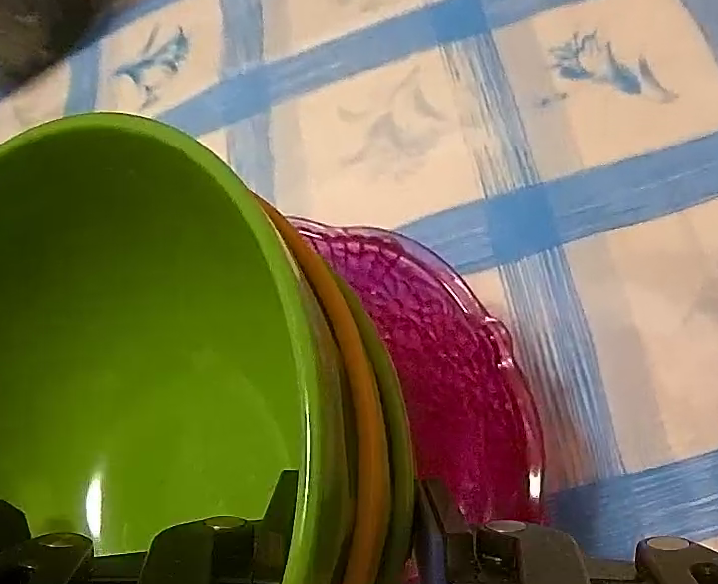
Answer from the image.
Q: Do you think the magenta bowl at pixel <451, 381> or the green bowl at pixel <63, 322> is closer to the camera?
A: green bowl
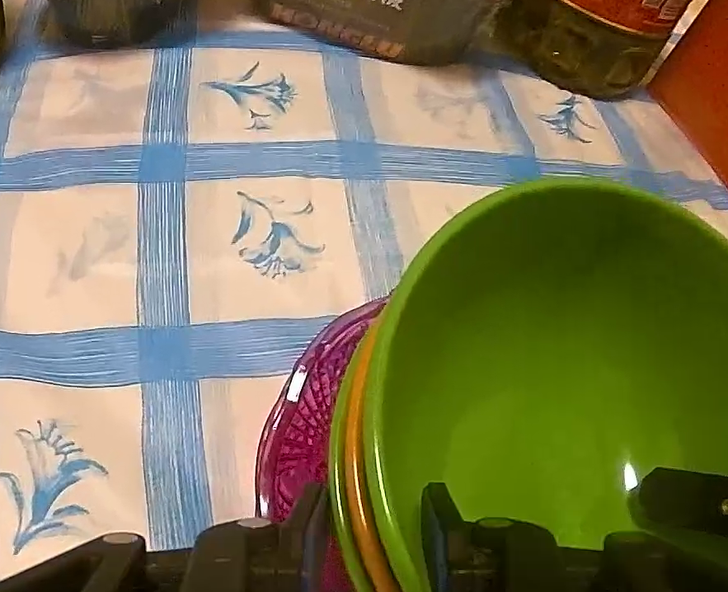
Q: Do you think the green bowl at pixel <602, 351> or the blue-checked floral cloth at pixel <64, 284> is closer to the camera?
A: green bowl
